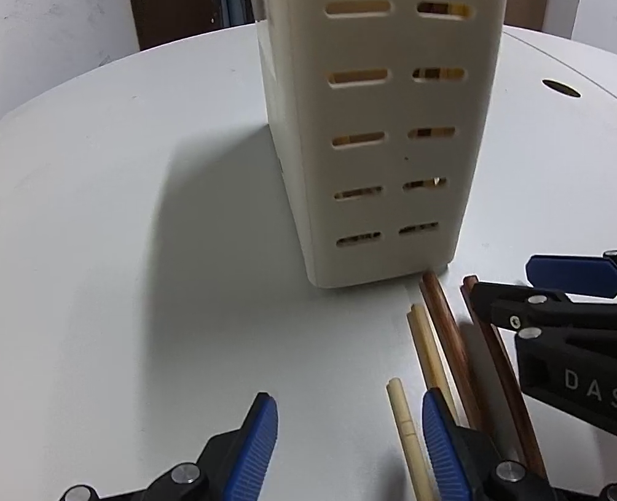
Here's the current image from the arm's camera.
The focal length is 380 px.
Measure the straight-line distance from the white table at (51, 299) to the cream slotted utensil holder at (389, 102).
The Euclidean distance from the white table at (51, 299) to the cream slotted utensil holder at (389, 102) measures 22.0 cm.
Tell me how far into the scene the white table at (51, 299) sits, measured from the camera.
The z-distance from the camera to the white table at (51, 299) is 19.9 cm.
Say which is nearer to the lens: the spot at (330, 452) or the spot at (137, 215).
Between the spot at (330, 452) and the spot at (137, 215), the lens is nearest to the spot at (330, 452).
Let me know the depth of the spot at (597, 370).
The camera sees the spot at (597, 370) at a depth of 6.8 cm.
